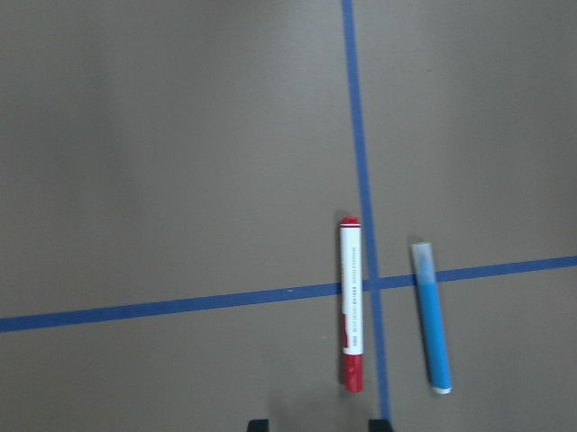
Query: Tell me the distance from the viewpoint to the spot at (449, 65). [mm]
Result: 384 mm
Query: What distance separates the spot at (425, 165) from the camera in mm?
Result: 377 mm
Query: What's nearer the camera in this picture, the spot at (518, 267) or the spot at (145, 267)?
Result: the spot at (145, 267)
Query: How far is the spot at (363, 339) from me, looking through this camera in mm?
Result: 361 mm
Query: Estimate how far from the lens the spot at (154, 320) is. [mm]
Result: 321 mm
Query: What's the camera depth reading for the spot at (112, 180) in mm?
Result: 316 mm
